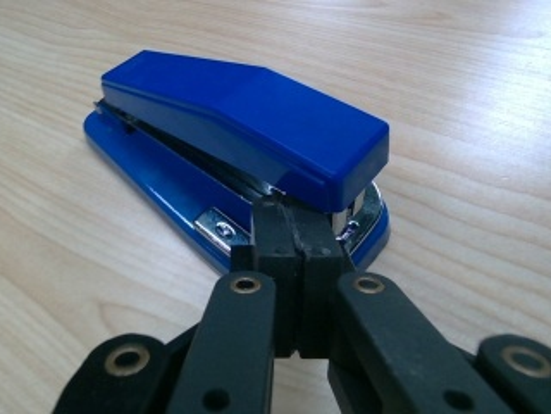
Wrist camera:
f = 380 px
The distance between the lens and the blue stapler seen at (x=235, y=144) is 3.8 inches.
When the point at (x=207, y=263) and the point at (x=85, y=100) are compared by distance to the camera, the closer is the point at (x=207, y=263).
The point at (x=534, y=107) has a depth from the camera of 6.7 inches.
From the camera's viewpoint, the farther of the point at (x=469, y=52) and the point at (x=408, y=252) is the point at (x=469, y=52).
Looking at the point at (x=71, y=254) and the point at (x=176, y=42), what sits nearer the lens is the point at (x=71, y=254).
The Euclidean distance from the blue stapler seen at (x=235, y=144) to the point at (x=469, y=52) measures 6.4 inches.
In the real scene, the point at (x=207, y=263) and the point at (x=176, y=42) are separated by 5.8 inches, point to point.
